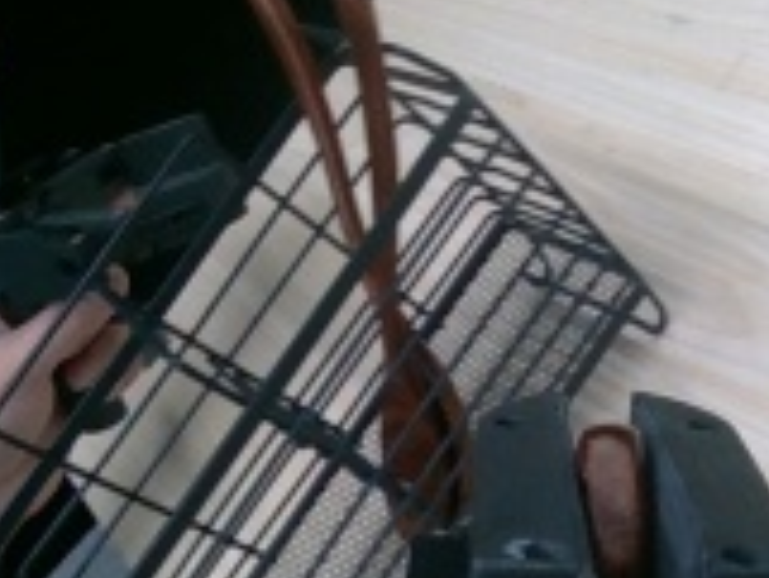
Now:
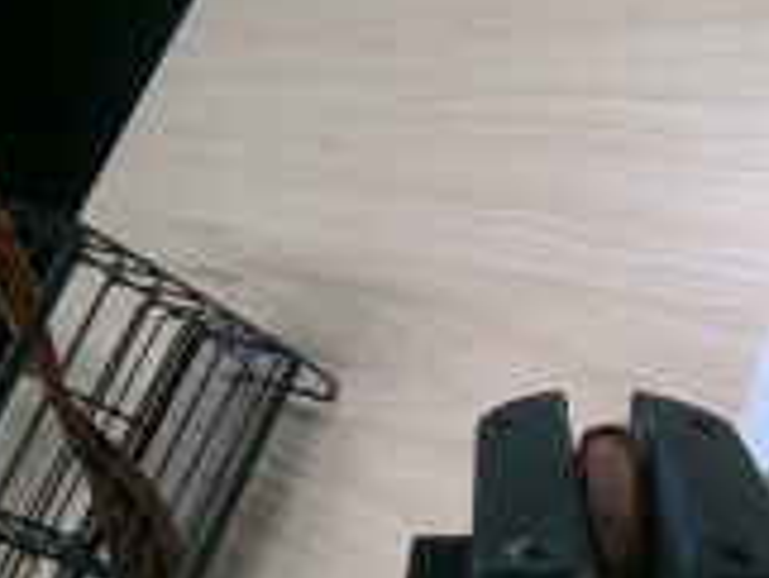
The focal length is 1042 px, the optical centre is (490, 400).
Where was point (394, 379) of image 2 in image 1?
[747, 327]
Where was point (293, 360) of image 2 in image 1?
[637, 283]
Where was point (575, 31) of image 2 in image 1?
out of view
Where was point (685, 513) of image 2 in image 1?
on the gripper
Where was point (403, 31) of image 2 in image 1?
out of view
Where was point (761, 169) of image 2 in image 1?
out of view
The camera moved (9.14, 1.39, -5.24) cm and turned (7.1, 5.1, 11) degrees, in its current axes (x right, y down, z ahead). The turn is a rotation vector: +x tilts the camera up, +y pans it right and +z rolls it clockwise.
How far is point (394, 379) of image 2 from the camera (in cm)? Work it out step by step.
Match in image 1: (747, 327)
Lens distortion: small
Without the rotation = (747, 327) rotated by (-7.1, -5.1, -11) degrees = (644, 418)
Parallax in x = 644 - 394 = 250 px
Pixels from centre = 644 - 490 = 154 px
Depth = (focal length * move right - pixels from centre * move ahead) / parallax = (1042 * 9.14 - 154 * (-5.24)) / 250 = (9523.88 - (-806.96)) / 250 = 10330.84 / 250 = 41.3 cm
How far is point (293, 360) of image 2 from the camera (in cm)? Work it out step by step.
Match in image 1: (637, 283)
Lens distortion: small
Without the rotation = (637, 283) rotated by (-7.1, -5.1, -11) degrees = (531, 396)
Parallax in x = 531 - 293 = 238 px
Pixels from centre = 531 - 490 = 41 px
Depth = (focal length * move right - pixels from centre * move ahead) / parallax = (1042 * 9.14 - 41 * (-5.24)) / 238 = (9523.88 - (-214.84)) / 238 = 9738.72 / 238 = 40.9 cm
